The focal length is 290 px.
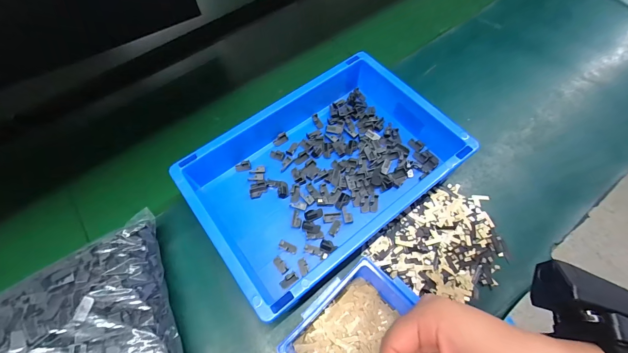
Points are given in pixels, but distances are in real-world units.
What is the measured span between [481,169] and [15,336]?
0.534 m

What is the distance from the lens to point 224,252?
0.292 m

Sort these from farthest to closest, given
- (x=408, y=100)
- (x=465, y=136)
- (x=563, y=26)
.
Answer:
(x=563, y=26) > (x=408, y=100) > (x=465, y=136)

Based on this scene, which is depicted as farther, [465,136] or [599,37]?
[599,37]

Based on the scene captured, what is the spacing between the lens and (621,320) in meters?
0.173

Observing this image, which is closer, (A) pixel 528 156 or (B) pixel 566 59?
(A) pixel 528 156

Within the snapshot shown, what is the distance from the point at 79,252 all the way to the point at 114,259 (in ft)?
0.119

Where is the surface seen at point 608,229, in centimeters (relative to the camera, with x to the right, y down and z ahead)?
(116.7, 21.0, 114.1)

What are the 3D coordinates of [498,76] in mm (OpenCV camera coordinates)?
(298, -161, 466)

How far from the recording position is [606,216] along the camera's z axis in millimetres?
1178

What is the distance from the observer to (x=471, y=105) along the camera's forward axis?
18.08 inches

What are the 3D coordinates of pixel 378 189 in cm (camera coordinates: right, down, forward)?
(8.4, 1.7, 37.5)

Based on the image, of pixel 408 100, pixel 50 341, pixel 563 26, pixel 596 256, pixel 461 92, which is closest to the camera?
pixel 50 341

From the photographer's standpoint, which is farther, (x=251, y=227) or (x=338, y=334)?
(x=251, y=227)

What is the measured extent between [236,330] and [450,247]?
10.53 inches

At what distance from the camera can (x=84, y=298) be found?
0.877ft

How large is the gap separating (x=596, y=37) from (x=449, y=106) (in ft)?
1.029

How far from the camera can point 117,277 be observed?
0.292 metres

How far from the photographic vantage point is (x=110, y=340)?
10.13 inches

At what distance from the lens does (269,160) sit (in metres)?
0.395

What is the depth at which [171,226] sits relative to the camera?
367 mm

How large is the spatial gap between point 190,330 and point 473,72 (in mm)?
549

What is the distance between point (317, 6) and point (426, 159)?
52.5cm
